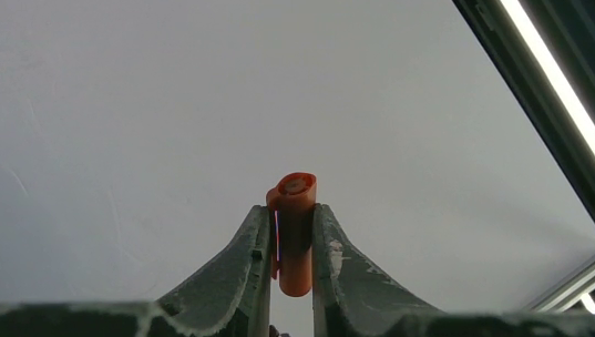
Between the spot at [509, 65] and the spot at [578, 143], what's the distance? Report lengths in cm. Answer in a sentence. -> I get 49.7 cm.
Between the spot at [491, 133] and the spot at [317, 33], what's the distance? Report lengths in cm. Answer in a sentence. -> I get 33.6 cm.
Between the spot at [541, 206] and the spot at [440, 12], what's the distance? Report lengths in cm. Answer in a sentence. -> I get 37.1 cm.
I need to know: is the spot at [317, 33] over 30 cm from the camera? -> Yes
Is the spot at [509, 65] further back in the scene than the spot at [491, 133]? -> Yes
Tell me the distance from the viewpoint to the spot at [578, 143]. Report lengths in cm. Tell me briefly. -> Somewhere near 227.9 cm.
